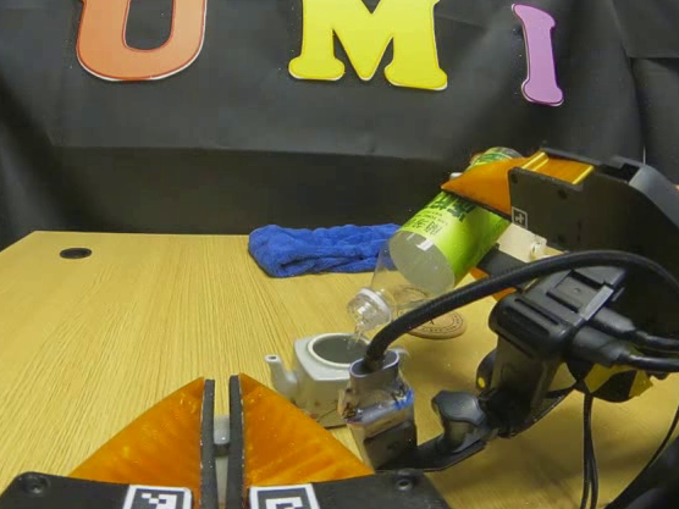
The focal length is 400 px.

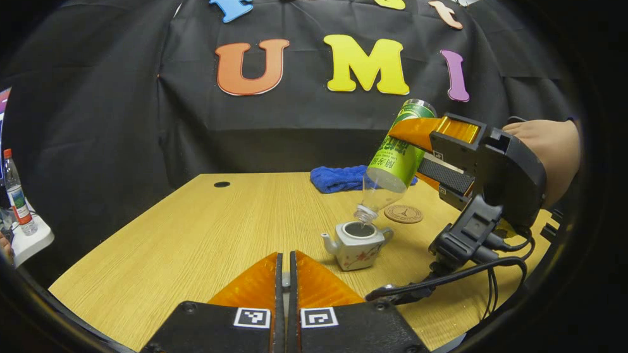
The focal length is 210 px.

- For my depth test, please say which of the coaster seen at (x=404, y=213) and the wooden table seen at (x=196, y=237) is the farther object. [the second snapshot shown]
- the coaster
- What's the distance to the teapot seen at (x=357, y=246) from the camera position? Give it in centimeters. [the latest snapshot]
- about 22.3 cm
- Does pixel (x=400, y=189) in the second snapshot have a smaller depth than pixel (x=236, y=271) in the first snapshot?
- yep
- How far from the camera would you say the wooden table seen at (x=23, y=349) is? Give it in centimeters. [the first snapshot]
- about 24.5 cm
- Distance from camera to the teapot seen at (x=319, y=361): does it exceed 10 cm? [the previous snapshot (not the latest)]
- yep
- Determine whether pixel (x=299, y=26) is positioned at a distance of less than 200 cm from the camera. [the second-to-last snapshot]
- yep
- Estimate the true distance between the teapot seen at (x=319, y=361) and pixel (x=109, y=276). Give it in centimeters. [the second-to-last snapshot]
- about 36.0 cm
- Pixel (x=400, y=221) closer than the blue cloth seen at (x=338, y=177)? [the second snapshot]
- yep
